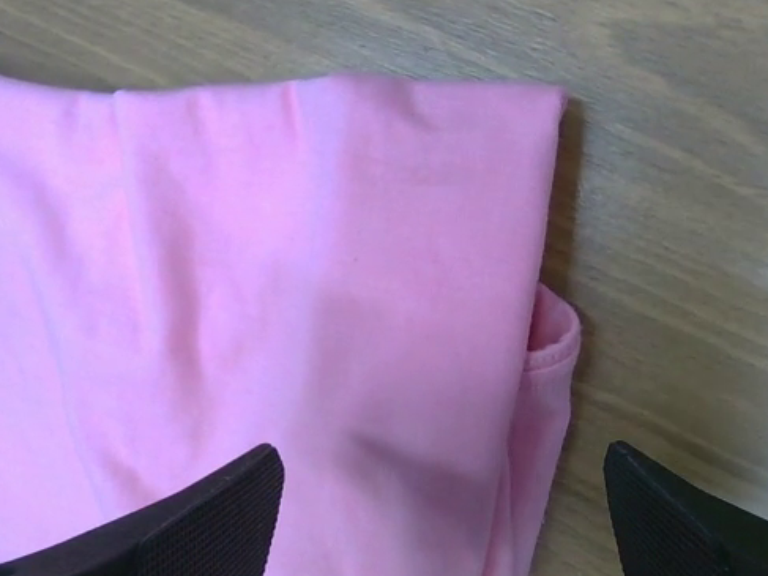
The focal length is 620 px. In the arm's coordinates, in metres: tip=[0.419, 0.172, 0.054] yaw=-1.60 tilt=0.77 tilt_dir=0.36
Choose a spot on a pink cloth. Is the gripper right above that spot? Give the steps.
Pink cloth: at (202, 273)
Going straight down, the gripper lands at: (465, 438)
Gap right in the picture ≈ -0.089 m
Gap up in the picture ≈ 0.043 m
Picture right, in the arm's axes = (cos(yaw), sin(yaw)) = (cos(-1.60), sin(-1.60)) = (-0.029, -1.000)
Picture up, in the arm's axes = (-sin(yaw), cos(yaw)) = (1.000, -0.029)
Move = gap right · picture right + gap up · picture up = -0.089 · (-0.029, -1.000) + 0.043 · (1.000, -0.029) = (0.046, 0.088) m
Target = tip + move = (0.419, 0.172) + (0.046, 0.088) = (0.465, 0.260) m
Distance to move = √(0.046² + 0.088²) = 0.099 m
Lined up (within 0.02 m)? 0.099 ≥ 0.02, so no
